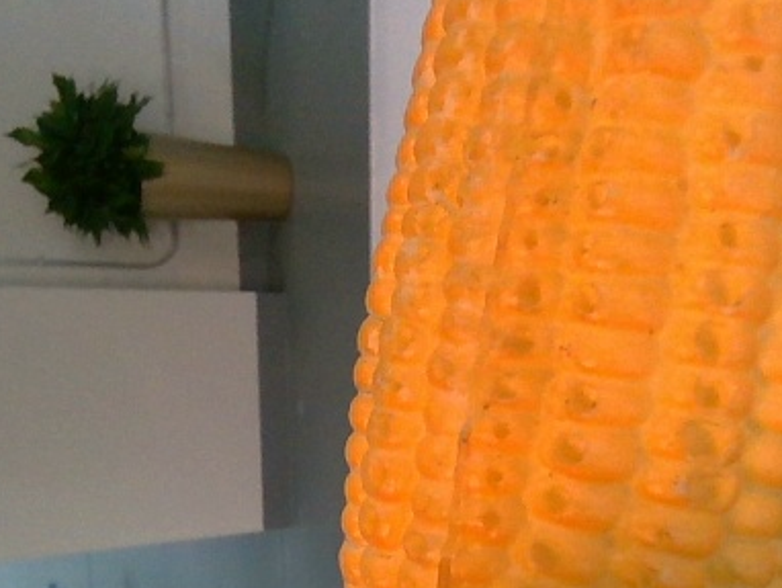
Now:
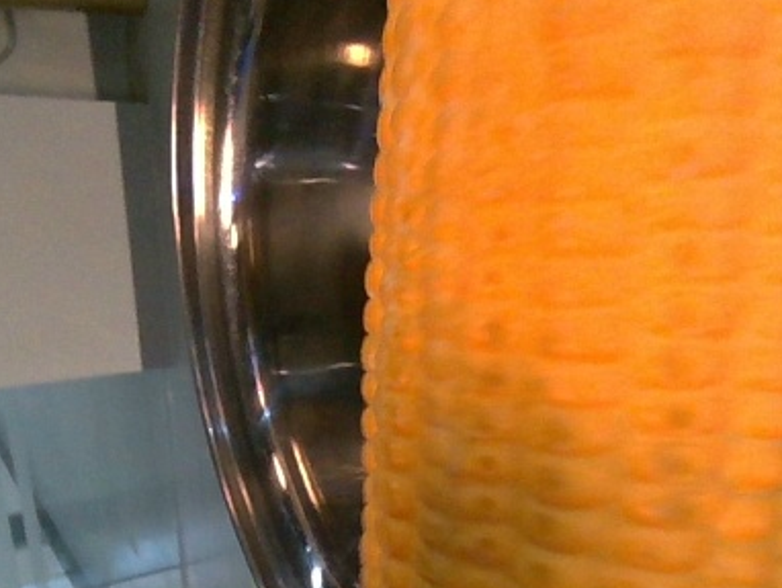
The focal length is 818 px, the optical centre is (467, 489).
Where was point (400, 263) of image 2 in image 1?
moved
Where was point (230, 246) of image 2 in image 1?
hidden
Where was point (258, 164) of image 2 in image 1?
hidden
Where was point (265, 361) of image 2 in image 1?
hidden
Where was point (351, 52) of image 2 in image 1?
hidden
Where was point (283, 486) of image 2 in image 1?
out of view
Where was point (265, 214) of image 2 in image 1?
hidden
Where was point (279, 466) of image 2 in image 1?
out of view
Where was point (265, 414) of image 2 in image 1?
out of view
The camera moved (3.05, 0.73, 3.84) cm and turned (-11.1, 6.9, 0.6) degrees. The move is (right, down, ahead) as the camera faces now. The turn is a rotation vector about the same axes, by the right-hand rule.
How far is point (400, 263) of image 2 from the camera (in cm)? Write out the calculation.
Same point in image 1: it moved, so can't triangulate
Depth ≈ 7.8 cm
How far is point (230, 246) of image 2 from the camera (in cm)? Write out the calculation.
Same point in image 1: hidden, so can't triangulate
Depth ≈ 25.0 cm
